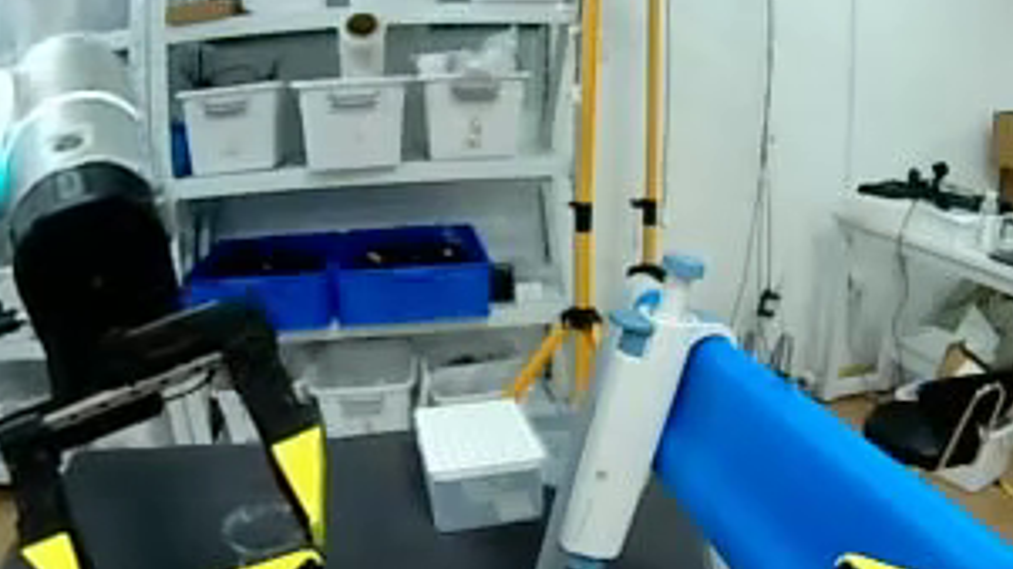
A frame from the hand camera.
Can you estimate how wide the white box at column 482, row 456 actually is?
Answer: approximately 10.3cm
Need depth of the white box at column 482, row 456 from the camera.
Answer: approximately 61.2cm
